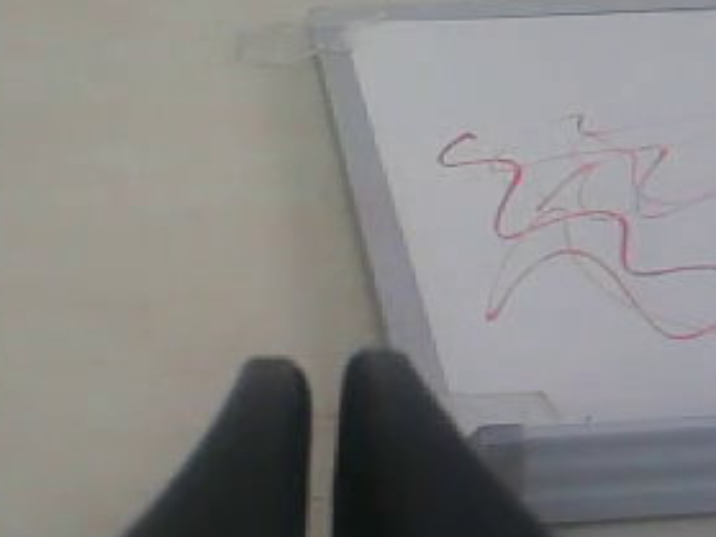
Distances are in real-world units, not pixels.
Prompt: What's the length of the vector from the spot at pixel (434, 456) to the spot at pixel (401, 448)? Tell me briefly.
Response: Looks like 0.1 inches.

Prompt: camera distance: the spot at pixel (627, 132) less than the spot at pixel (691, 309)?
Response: no

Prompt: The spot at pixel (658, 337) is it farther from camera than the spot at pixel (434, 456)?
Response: yes

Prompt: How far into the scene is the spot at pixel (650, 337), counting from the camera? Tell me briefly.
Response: Roughly 15.6 inches.

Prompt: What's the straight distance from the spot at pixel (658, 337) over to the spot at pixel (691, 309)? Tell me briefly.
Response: About 0.8 inches, straight-line.

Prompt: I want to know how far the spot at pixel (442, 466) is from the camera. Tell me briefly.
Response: It's roughly 3.8 inches from the lens.

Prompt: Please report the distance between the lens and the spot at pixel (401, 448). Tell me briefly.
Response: 3.8 inches or so.

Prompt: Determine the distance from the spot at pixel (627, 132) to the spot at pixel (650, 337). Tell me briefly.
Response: Straight line: 4.9 inches.

